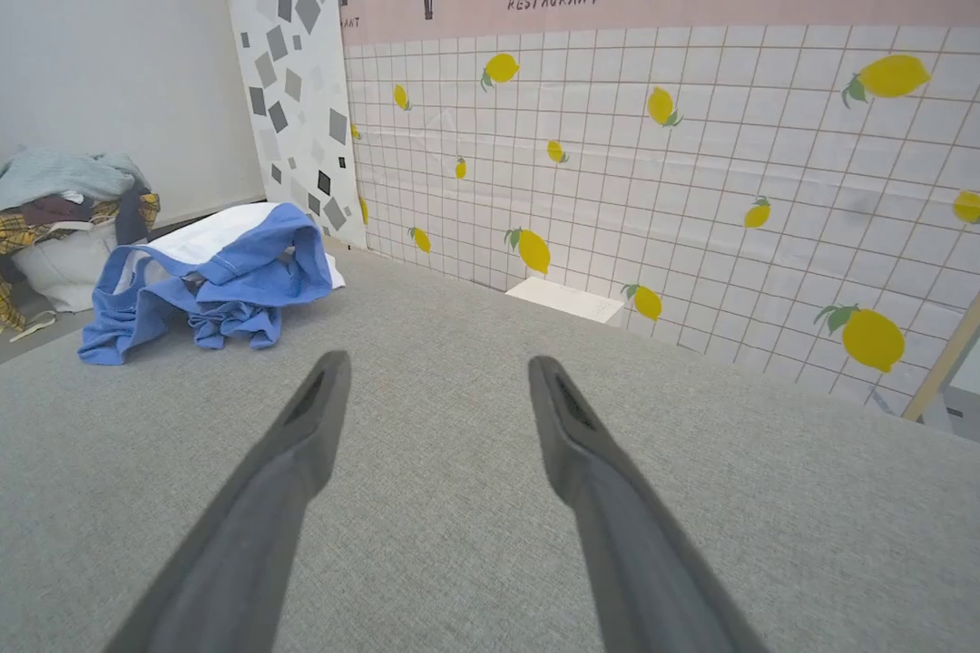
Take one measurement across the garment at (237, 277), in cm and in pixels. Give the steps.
True size ≈ 23.2 cm
Edges: (93, 295), (330, 267)
Apparent size = sqrt((330 - 93)^2 + (295 - 267)^2) = 239 px
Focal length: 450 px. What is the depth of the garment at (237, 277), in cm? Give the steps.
Depth = focal length * true size / apparent size = 450 * 23.2 / 239 = 43.7 cm
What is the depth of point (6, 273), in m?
1.226
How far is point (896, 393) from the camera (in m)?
0.659
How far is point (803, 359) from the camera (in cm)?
73.0
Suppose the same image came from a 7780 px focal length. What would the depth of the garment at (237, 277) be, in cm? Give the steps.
Depth = focal length * true size / apparent size = 7780 * 23.2 / 239 = 755.2 cm
